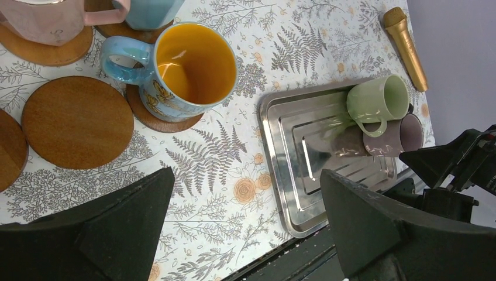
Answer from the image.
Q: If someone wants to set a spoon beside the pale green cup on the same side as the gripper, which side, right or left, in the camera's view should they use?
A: left
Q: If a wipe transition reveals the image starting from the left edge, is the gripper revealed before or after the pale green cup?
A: before
